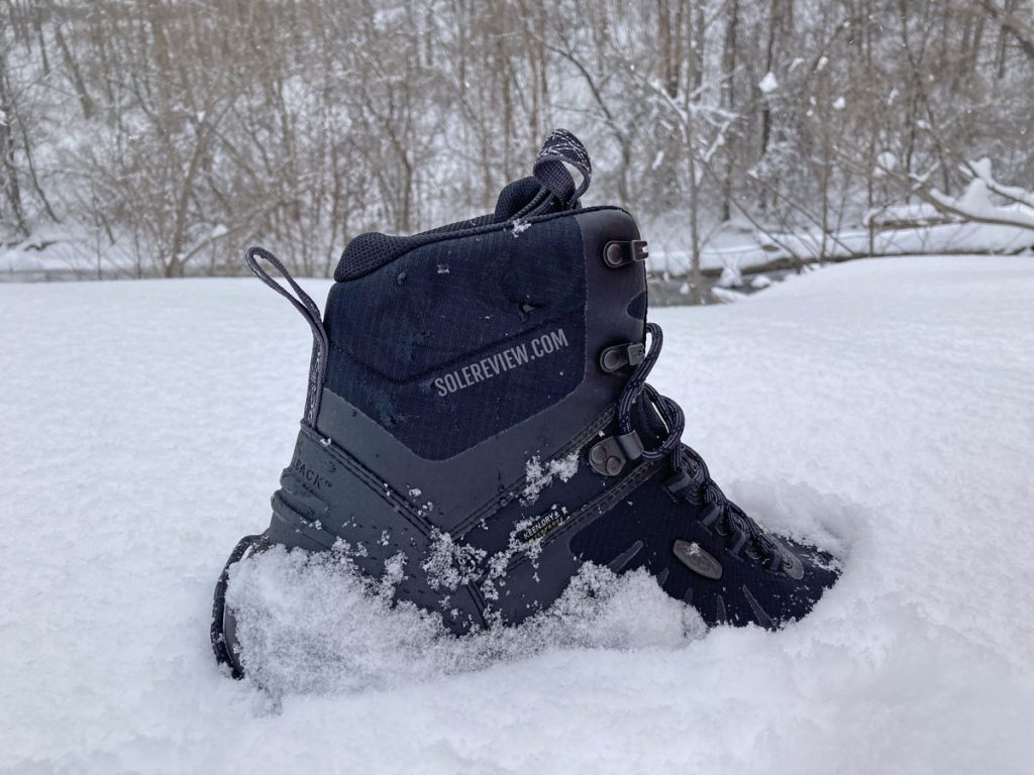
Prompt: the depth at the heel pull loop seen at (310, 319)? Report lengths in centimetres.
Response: 44.4 centimetres

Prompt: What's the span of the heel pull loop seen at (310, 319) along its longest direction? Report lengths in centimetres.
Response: 9.0 centimetres

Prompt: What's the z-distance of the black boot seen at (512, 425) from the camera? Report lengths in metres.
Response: 0.442 metres

